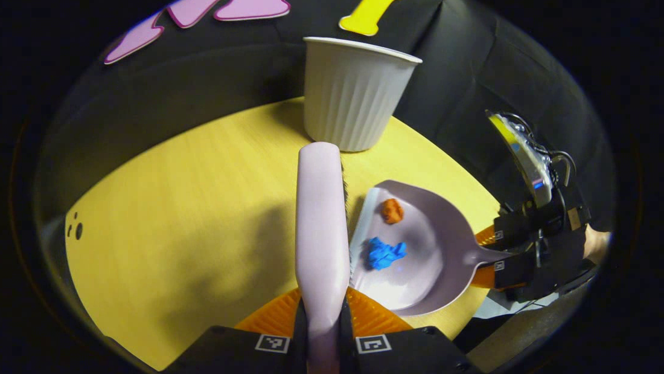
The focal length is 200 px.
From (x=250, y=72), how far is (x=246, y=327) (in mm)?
454

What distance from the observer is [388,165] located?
1.211 ft

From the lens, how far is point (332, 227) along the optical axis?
12.0 centimetres

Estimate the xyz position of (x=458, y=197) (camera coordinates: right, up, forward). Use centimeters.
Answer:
(27.6, -1.9, 35.6)

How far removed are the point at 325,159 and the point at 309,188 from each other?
3.0 centimetres

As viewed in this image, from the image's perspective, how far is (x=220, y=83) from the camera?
0.951 ft

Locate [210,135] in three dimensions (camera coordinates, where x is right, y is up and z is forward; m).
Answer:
(-0.260, 0.132, 0.346)

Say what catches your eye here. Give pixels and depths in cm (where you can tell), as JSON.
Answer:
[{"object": "dustpan", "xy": [424, 251], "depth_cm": 25.4}, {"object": "orange crumpled scrap", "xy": [393, 210], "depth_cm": 26.4}, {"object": "small broom", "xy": [322, 232], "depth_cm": 11.8}, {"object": "blue crumpled scrap", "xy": [383, 254]}, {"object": "ribbed white garbage bin", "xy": [351, 97], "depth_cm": 25.5}]

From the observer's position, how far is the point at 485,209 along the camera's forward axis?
35.2 centimetres

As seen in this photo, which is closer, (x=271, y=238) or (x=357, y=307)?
(x=357, y=307)

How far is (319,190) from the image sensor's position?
134mm

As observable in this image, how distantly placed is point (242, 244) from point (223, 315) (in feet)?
0.38

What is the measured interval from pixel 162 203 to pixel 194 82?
26.2cm

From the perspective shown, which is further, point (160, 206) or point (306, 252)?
point (160, 206)

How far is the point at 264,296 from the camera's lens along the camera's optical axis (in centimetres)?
18.8

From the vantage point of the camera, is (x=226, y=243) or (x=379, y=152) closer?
(x=226, y=243)

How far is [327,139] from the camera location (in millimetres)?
342

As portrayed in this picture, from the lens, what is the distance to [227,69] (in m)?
0.27
